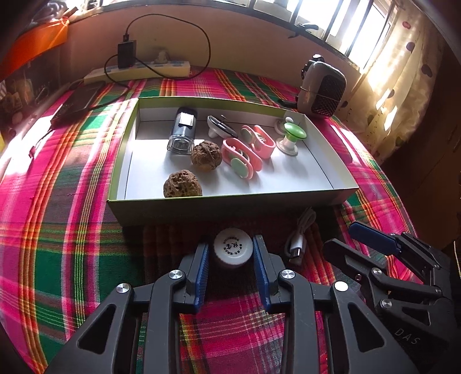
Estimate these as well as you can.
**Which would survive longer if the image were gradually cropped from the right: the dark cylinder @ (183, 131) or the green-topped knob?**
the dark cylinder

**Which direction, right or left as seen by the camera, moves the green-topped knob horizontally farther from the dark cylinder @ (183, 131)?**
right

